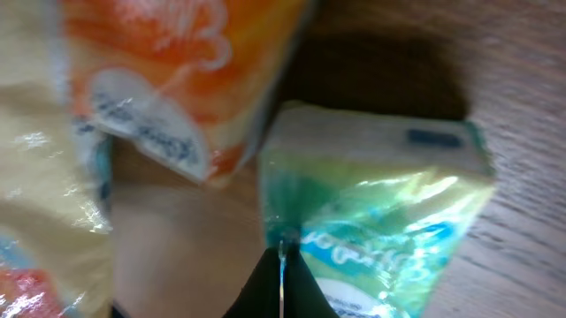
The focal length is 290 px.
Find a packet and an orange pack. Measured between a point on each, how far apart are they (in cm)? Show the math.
Packet: pixel (378, 180), depth ≈ 6.8 cm
Orange pack: pixel (178, 60), depth ≈ 5.7 cm
Difference across the image ≈ 5.0 cm
Depth difference = 6.8 - 5.7 = 1.1 cm
Total distance = √(difference across the image² + depth difference²) = √(5.0² + 1.1²) = 5.1 cm
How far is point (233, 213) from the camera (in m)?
0.129
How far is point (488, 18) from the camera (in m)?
0.063
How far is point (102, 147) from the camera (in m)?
0.103
